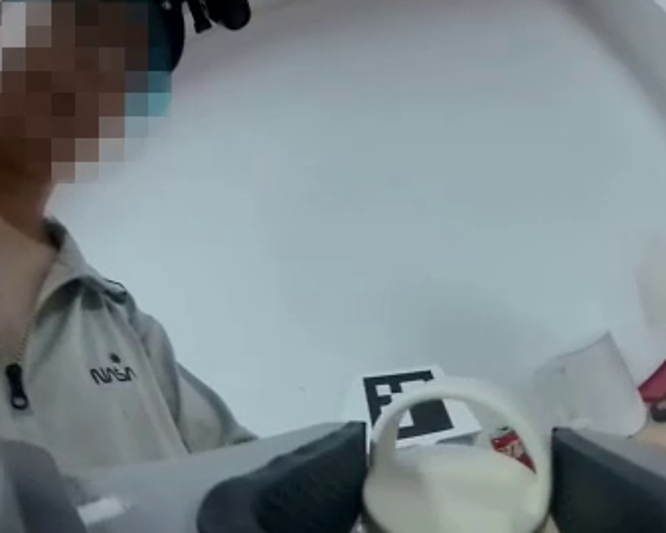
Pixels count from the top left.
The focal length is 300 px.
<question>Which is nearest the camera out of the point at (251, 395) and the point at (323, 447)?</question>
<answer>the point at (323, 447)</answer>
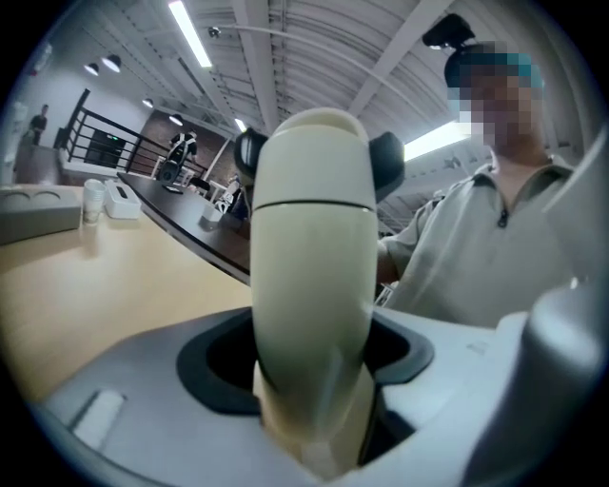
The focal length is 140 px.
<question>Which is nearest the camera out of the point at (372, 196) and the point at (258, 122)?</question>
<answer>the point at (372, 196)</answer>
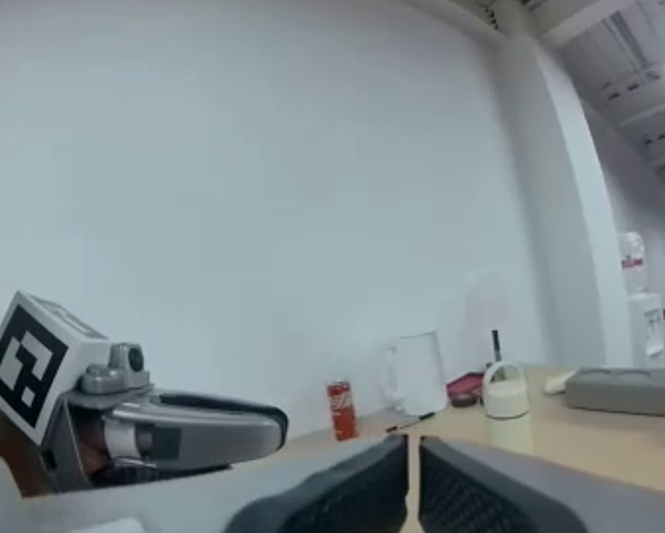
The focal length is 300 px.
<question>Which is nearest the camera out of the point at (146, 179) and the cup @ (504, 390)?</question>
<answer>the cup @ (504, 390)</answer>
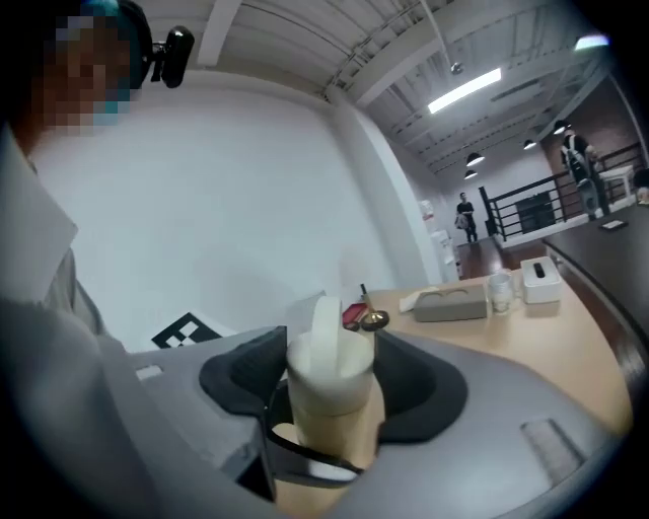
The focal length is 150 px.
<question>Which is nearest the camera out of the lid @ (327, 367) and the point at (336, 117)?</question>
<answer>the lid @ (327, 367)</answer>
